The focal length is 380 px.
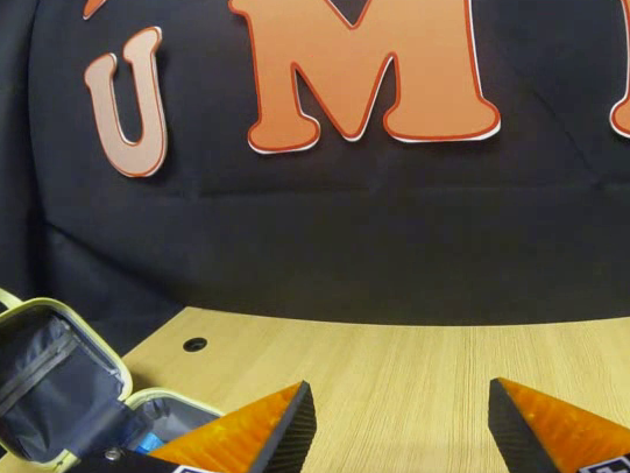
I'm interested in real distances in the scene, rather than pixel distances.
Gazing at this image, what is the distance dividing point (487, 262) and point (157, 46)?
666 millimetres

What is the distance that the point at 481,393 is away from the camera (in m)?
0.438

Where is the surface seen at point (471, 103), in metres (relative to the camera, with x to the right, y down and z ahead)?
(0.179, -0.181, 0.389)

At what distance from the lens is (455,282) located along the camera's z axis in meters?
0.534

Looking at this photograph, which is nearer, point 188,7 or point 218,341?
point 188,7

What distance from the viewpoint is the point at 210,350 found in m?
0.665

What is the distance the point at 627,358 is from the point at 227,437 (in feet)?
1.921

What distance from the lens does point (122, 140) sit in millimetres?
638

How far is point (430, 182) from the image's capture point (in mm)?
464

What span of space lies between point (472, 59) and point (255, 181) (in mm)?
362

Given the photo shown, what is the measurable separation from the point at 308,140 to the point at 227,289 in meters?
0.381

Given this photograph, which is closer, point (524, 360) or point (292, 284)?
point (524, 360)

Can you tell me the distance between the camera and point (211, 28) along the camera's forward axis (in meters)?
0.472

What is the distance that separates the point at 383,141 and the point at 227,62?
0.271 m

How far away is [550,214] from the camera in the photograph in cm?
42.3

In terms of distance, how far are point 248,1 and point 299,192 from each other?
33.5cm

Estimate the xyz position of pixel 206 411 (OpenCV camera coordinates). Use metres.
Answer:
(-0.156, 0.259, 0.433)

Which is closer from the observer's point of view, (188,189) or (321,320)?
(188,189)

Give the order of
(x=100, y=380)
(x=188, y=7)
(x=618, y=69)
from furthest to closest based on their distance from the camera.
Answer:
(x=100, y=380), (x=188, y=7), (x=618, y=69)

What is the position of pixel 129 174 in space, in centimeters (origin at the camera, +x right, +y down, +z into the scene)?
(-37.1, -13.2, 66.4)

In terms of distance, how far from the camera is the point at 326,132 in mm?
481

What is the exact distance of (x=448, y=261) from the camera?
1.701 feet

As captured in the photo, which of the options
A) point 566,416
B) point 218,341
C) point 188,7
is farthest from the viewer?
point 218,341
